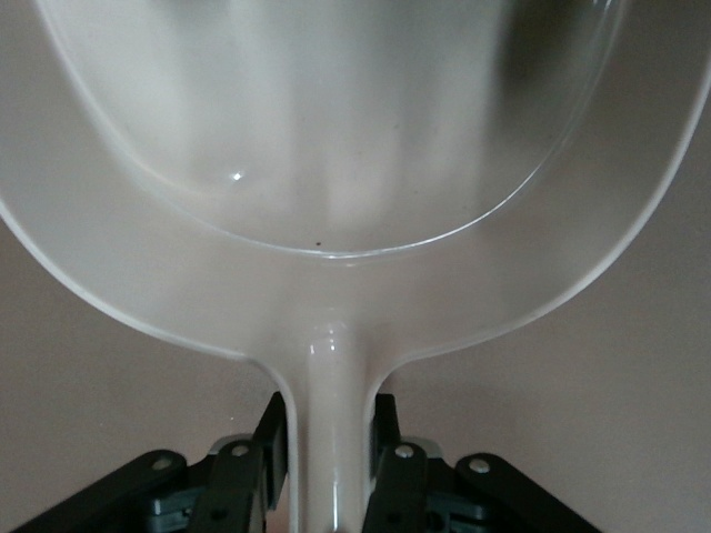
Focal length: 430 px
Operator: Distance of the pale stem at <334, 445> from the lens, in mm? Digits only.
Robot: 140
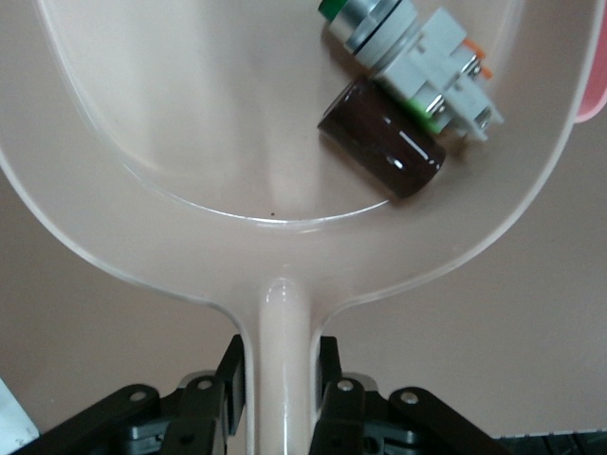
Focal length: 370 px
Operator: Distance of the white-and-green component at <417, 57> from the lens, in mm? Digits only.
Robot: 162
